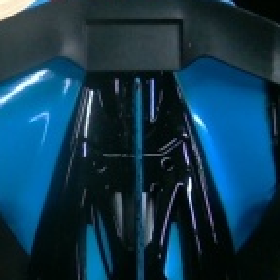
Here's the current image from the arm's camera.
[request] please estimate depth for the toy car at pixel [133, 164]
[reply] 7.3 cm
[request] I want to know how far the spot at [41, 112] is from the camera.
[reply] 7.2 cm
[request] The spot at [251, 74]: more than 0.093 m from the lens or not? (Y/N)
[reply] N
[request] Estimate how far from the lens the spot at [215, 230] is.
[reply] 7.6 cm
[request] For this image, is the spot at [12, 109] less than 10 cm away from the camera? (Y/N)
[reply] Y
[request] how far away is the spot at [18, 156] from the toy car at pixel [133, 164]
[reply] 2.0 cm
